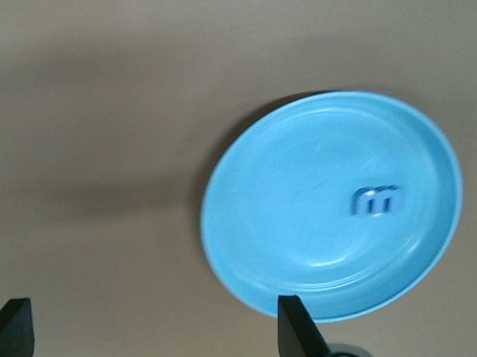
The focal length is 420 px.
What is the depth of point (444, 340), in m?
0.388
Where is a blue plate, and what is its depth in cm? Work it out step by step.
Pixel: (332, 206)
Edges: (202, 206), (460, 206)
Size in the image = 460 - 202 = 258 px
Physical size ≈ 19.5 cm
Distance from the camera = focal length * physical size / size in the image = 420 * 19.5 / 258 = 31.7 cm
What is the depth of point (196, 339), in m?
0.383
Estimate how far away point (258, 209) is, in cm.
33.5
